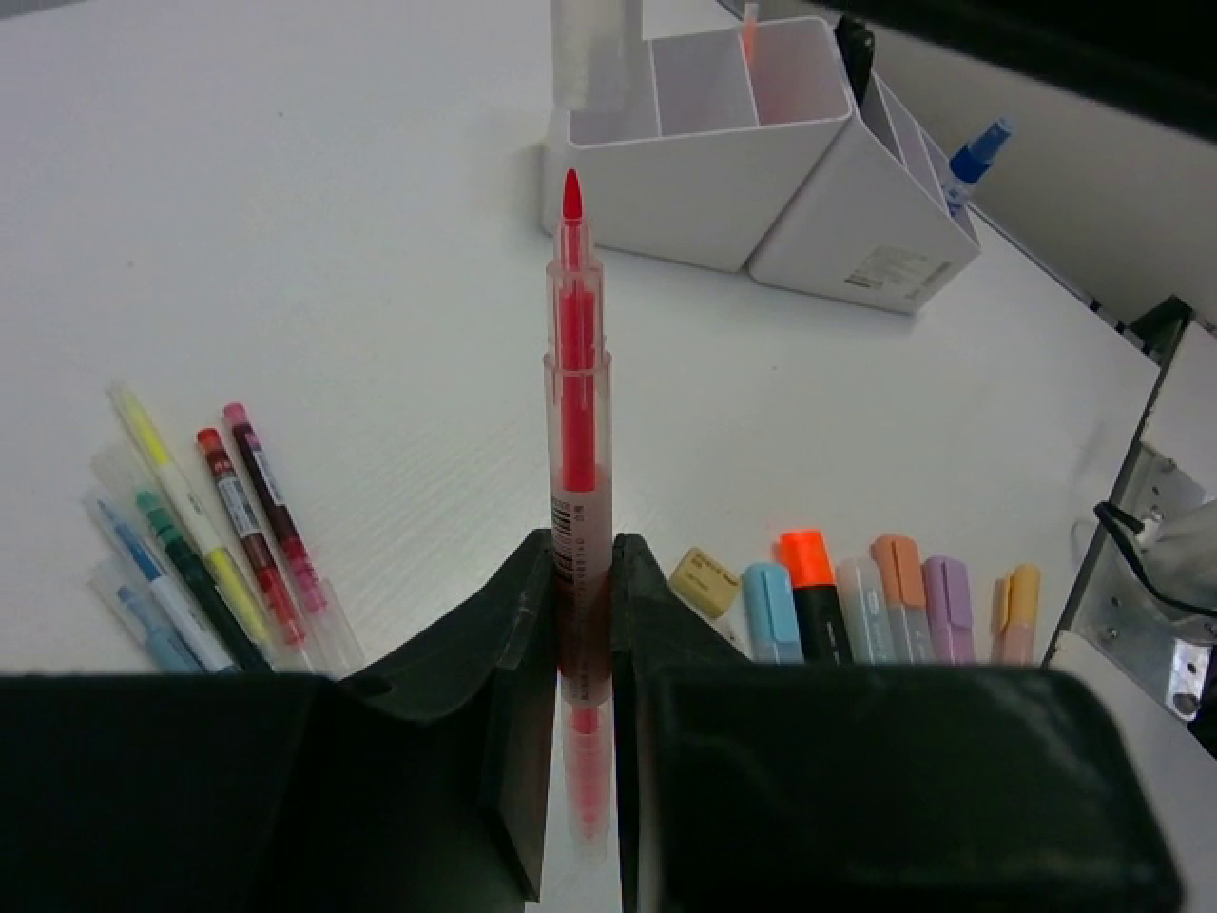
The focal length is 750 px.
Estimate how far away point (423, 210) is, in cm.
45.0
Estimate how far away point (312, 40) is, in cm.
49.0
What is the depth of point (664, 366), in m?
0.452
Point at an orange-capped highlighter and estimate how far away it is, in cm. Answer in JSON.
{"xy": [801, 550], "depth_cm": 40.4}
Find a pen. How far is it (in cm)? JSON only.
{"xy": [339, 651], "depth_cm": 31.8}
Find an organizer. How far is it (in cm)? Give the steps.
Position in the image: (691, 172)
Edges: (544, 176), (837, 134)
Apparent span = √((837 - 544)² + (176 - 134)²) = 296 px
Physical span ≈ 17.2 cm
Distance = focal length · physical span / apparent span = 750 · 17.2 / 296 = 43.6 cm
